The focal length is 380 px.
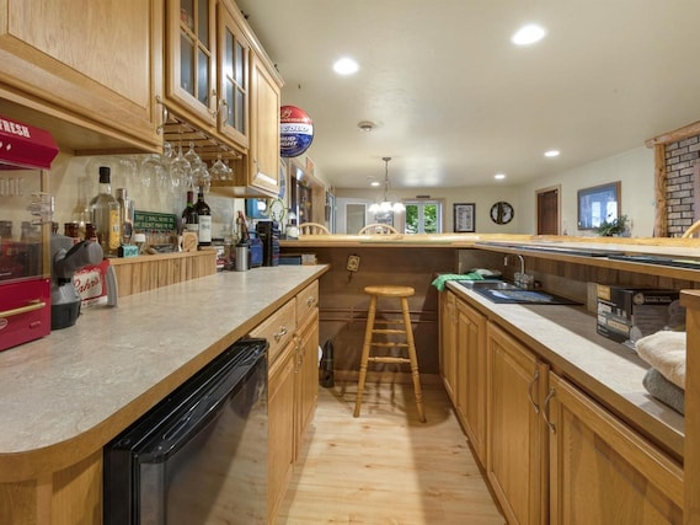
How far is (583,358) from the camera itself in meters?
0.97

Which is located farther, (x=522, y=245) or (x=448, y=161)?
(x=448, y=161)

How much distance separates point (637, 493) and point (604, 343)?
47cm

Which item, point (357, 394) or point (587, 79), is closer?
point (357, 394)

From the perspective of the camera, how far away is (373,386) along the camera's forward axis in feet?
9.74

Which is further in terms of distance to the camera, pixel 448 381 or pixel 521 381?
pixel 448 381

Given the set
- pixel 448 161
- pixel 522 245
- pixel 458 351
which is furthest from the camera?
pixel 448 161

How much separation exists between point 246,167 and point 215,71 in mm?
530

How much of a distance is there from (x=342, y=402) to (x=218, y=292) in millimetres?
1586

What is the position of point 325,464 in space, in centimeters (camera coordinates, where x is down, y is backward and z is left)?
(102, -194, 13)

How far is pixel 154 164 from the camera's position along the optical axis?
164cm

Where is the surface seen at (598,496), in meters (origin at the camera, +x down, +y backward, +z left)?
(0.49, -0.82, -0.52)

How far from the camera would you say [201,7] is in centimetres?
154

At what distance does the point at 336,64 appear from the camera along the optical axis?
2.93 metres

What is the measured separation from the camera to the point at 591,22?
2.40 metres

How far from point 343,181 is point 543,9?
6750 millimetres

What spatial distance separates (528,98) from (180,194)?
11.0ft

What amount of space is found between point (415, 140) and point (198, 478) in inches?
206

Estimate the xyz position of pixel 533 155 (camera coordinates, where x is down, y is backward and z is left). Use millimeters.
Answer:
(-1731, -6325, -2958)

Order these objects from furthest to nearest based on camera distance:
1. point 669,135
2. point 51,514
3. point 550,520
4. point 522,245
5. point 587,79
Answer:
point 669,135 → point 587,79 → point 522,245 → point 550,520 → point 51,514

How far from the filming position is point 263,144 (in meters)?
2.25

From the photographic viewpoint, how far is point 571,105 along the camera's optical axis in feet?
12.9

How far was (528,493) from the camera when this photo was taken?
1.17 meters
